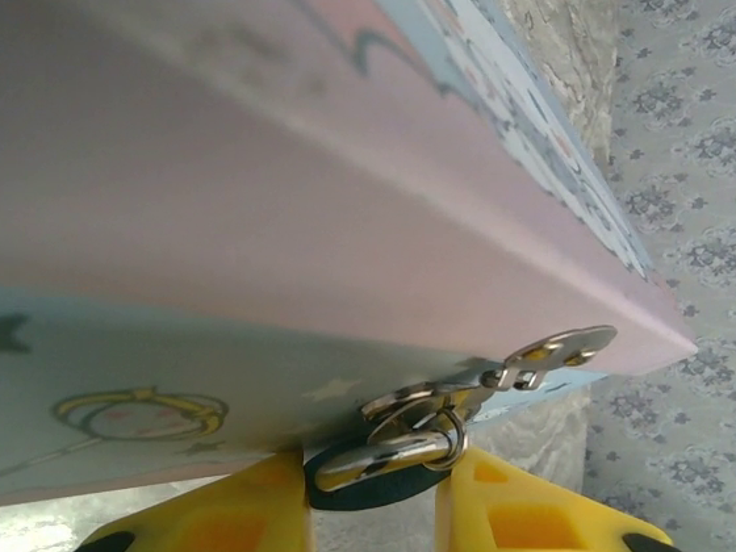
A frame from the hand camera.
- Depth reading at the surface at <427, 515>? No need to be exact. Answer in a sentence.
- The range from the camera to the surface at <427, 515> is 30 centimeters.
- Where along the depth axis is the shiny silver shackle at <401, 447>, counting from the camera? No need to be exact. Answer in a sentence.
- The shiny silver shackle at <401, 447> has a depth from the camera of 7 centimeters.
- Is the surface at <568, 8> in front of the surface at <30, 301>, as seen from the camera?
- nope
- Please determine how far apart the surface at <30, 301> and the shiny silver shackle at <401, 447> are. No need to be exact. Answer in a sentence.
- The distance from the surface at <30, 301> to the shiny silver shackle at <401, 447> is 5 centimeters.
- Tell which is farther away: the surface at <622, 101> or the surface at <398, 475>. Answer in a sentence.
- From the camera's viewpoint, the farther of the surface at <622, 101> and the surface at <398, 475> is the surface at <622, 101>.
- Find the real distance, not the image one, between the surface at <189, 513> and the surface at <568, 8>. No need to be exact. Answer in a sentence.
- The distance separating the surface at <189, 513> and the surface at <568, 8> is roughly 46 centimeters.
- How far into the scene is the surface at <422, 241>, counting from the camera? No need to be exact. Answer in a sentence.
- From where the picture was taken, the surface at <422, 241> is about 5 centimeters away.
